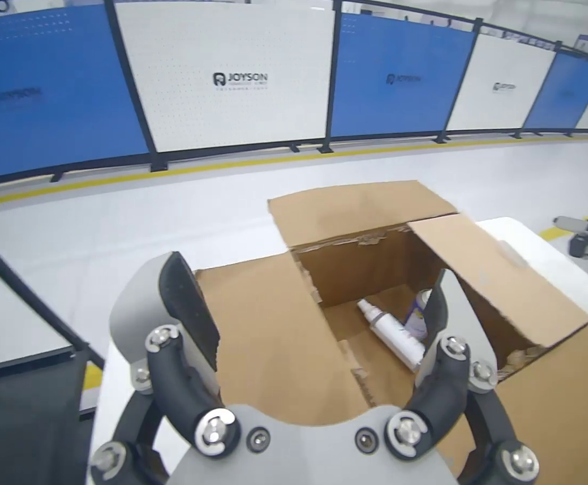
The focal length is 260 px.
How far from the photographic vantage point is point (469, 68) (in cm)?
234.0

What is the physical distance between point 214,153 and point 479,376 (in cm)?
248.0

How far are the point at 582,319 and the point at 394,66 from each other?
259.2 cm

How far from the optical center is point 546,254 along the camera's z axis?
57.9 cm

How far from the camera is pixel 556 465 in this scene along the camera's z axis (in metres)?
0.145

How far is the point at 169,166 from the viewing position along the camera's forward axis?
7.280 feet

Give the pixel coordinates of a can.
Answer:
(416,312)

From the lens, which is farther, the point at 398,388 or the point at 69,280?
the point at 69,280

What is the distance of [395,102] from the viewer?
240.7 cm

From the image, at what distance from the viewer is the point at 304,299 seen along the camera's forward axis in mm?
280

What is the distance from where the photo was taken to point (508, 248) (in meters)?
0.339

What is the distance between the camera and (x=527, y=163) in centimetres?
251.5

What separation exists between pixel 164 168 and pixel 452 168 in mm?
2553

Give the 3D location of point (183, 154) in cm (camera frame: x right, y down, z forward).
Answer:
(-92.4, -73.8, 223.2)

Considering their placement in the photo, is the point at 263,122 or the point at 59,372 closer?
the point at 59,372

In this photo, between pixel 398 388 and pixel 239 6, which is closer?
pixel 398 388

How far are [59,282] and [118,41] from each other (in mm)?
1513

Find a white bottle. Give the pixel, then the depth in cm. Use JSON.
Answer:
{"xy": [391, 335], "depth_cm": 36.5}

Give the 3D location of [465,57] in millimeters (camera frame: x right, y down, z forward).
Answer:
(1570, -1726, 2260)
